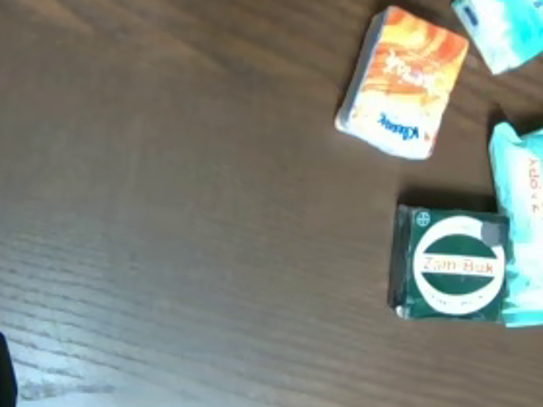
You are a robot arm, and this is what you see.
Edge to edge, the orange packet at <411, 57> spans 5 centimeters.
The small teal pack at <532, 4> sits 37 centimeters from the camera.
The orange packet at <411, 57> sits 35 centimeters from the camera.
